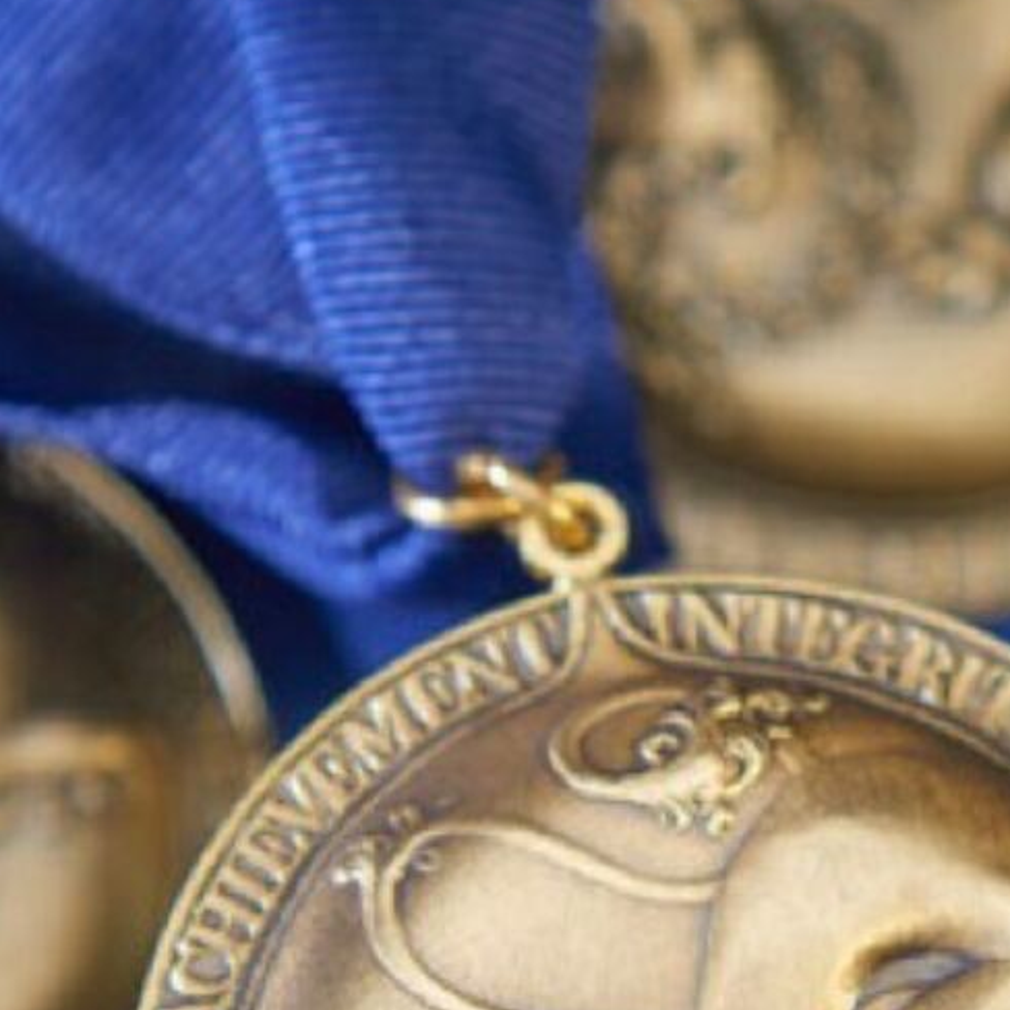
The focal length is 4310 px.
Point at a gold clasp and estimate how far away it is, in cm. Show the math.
Pixel: (528, 514)
Edge pixels: (402, 477), (628, 543)
Span in pixels = sqrt((628 - 402)^2 + (543 - 477)^2) = 235 px
Physical span: about 1.5 cm
Distance = focal length * physical span / span in pixels = 4310 * 1.5 / 235 = 27.5 cm
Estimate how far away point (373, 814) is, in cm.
25.9
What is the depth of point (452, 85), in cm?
28.8
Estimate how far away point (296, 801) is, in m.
0.261
